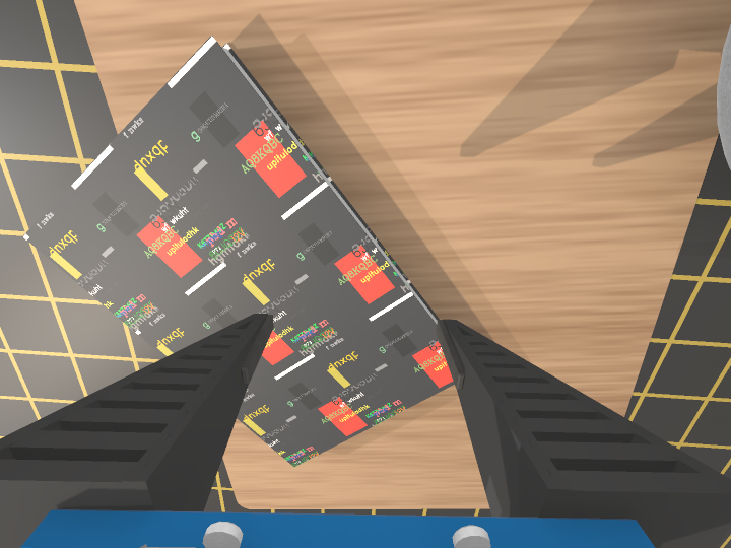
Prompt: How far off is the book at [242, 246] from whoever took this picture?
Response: 17.5cm

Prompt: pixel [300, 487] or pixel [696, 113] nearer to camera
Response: pixel [696, 113]

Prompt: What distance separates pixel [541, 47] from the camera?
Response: 15.0cm

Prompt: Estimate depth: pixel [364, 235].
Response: 17.0cm

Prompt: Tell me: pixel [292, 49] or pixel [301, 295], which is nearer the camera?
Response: pixel [292, 49]

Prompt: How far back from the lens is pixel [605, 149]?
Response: 16.6cm

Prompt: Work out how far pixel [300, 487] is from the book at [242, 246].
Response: 20.8cm

